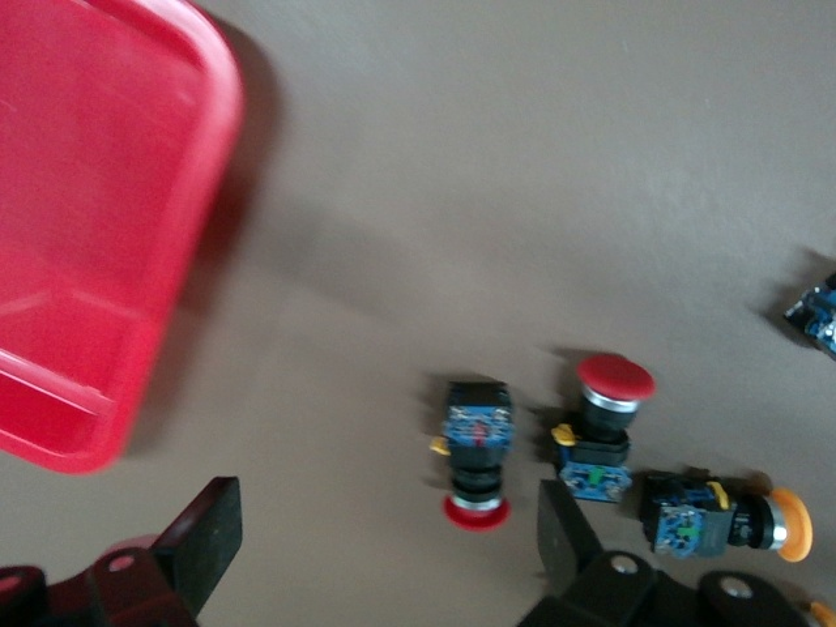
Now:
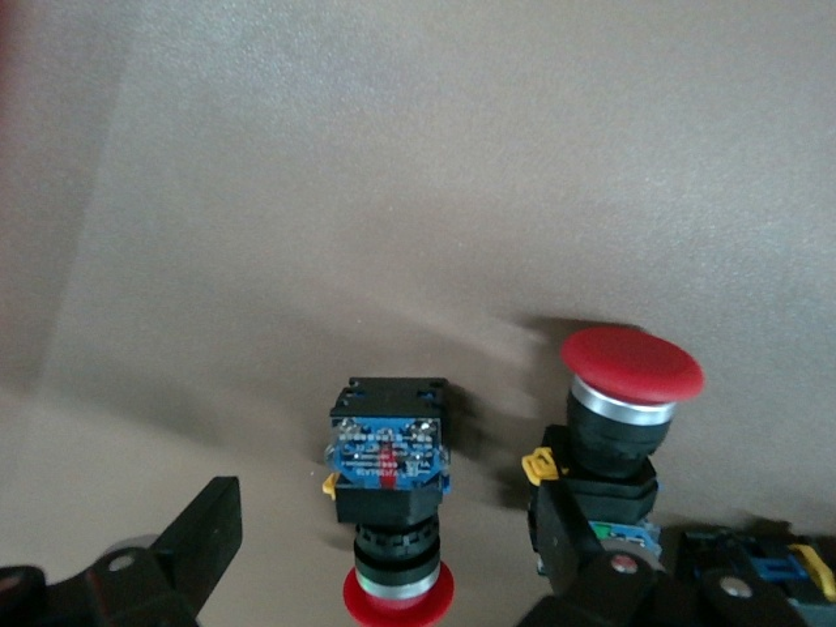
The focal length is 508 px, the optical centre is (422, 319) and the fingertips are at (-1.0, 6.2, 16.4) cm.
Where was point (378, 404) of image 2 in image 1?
[473, 398]
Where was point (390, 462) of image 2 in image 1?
[480, 431]
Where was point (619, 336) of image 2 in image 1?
[609, 362]
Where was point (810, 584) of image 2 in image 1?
[714, 502]
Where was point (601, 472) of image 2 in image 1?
[598, 437]
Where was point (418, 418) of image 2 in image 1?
[496, 406]
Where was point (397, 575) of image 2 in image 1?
[478, 496]
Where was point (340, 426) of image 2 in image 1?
[451, 410]
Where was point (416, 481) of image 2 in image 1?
[495, 442]
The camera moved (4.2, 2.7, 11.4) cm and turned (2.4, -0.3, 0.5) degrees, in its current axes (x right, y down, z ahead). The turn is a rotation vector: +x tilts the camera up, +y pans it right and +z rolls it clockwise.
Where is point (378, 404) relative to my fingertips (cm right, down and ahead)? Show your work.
Match in image 1: (473, 398)
Lens distortion: small
With the camera's turn undone = (473, 398) rotated by (-2.4, 0.3, -0.5) degrees = (477, 420)
Shift in x = 477 - 378 = 99 px
Pixels from centre = 477 - 422 = 55 px
Depth = (focal length * move right - pixels from centre * move ahead) / shift = (508 * 4.2 - 55 * 11.4) / 99 = (2133.6 - 627) / 99 = 1506.6 / 99 = 15.2 cm
Right of the camera = (x - centre x) * depth / focal length = (378 - 422) * 15.2 / 508 = -1.3 cm
Down from the camera = (y - centre y) * depth / focal length = (404 - 319) * 15.2 / 508 = 2.5 cm
Offset = (right, down, depth) - fingertips = (-1.3, 2.5, 15.2) - (-1.0, 6.2, 16.4) = (-0.3, -3.7, -1.2) cm
Between the fingers? no
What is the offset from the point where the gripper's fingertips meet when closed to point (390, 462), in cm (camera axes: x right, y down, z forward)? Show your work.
Match in image 1: (480, 431)
Lens distortion: small
With the camera's turn undone = (480, 431) rotated by (-2.4, 0.3, -0.5) degrees = (484, 453)
Shift in x = 484 - 390 = 94 px
Pixels from centre = 484 - 422 = 62 px
Depth = (focal length * move right - pixels from centre * move ahead) / shift = (508 * 4.2 - 62 * 11.4) / 94 = (2133.6 - 706.8) / 94 = 1426.8 / 94 = 15.2 cm
Right of the camera = (x - centre x) * depth / focal length = (390 - 422) * 15.2 / 508 = -1.0 cm
Down from the camera = (y - centre y) * depth / focal length = (462 - 319) * 15.2 / 508 = 4.3 cm
Offset = (right, down, depth) - fingertips = (-1.0, 4.3, 15.2) - (-1.0, 6.2, 16.4) = (0.0, -1.9, -1.2) cm
Between the fingers? no
